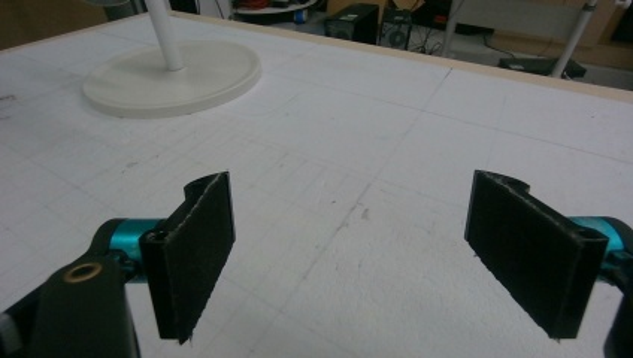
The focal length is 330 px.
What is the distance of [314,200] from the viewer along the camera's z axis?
0.780ft

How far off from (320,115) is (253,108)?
7.3 cm

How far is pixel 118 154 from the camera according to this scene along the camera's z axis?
285mm

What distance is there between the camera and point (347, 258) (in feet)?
0.65

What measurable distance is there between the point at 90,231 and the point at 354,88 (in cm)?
29.1

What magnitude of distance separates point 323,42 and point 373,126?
0.26m

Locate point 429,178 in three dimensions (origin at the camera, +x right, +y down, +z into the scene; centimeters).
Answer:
(8.9, 0.0, 25.5)

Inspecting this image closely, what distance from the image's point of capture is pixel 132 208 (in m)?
0.23

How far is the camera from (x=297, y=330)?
0.544ft

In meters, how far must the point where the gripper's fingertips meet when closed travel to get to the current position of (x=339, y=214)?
0.12

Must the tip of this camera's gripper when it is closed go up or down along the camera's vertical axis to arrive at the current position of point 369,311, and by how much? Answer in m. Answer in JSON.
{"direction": "down", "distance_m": 0.064}

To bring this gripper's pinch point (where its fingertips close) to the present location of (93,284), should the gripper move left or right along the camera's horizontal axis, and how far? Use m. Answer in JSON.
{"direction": "left", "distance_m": 0.048}

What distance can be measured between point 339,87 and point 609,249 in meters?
0.34

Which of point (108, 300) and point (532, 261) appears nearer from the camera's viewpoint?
point (108, 300)

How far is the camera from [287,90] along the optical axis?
0.38 meters

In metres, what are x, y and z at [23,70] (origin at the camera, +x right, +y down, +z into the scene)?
(-0.397, -0.146, 0.437)

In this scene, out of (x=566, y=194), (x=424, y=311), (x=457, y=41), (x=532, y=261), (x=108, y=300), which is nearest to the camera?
(x=108, y=300)

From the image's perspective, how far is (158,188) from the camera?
249 mm

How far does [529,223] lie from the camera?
7.5cm

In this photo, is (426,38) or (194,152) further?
(426,38)

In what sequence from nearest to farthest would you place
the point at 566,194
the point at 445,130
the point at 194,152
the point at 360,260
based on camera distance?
the point at 360,260
the point at 566,194
the point at 194,152
the point at 445,130

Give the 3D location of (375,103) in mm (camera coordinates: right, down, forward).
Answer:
(64, -80, 349)

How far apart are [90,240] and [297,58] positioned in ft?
1.12

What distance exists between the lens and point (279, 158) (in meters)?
0.28

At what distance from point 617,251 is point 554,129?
0.29m

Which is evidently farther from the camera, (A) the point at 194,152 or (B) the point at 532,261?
(A) the point at 194,152

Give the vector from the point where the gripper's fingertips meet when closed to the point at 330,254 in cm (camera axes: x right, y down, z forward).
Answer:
(0.0, 4.1, 8.9)
